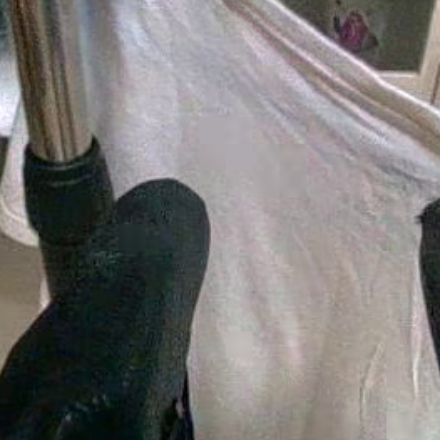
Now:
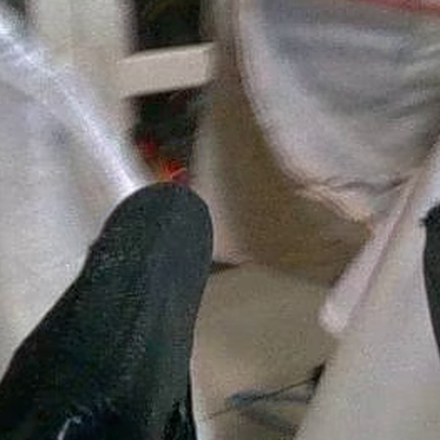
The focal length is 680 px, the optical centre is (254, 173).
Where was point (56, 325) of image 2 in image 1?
on the gripper
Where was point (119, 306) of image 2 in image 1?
on the gripper
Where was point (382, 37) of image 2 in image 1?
out of view
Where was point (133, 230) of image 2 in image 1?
on the gripper
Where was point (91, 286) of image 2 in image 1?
on the gripper
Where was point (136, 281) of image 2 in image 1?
on the gripper
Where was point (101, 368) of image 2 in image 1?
on the gripper
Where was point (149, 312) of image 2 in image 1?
on the gripper
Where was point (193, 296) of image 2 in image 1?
on the gripper
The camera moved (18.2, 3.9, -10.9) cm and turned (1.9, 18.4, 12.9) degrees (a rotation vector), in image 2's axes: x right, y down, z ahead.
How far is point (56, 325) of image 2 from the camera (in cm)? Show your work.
Same point in image 1: it moves with the camera, so can't triangulate
Estimated depth: about 6.9 cm
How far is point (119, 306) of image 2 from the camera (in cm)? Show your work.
Same point in image 1: it moves with the camera, so can't triangulate
Estimated depth: about 7.0 cm
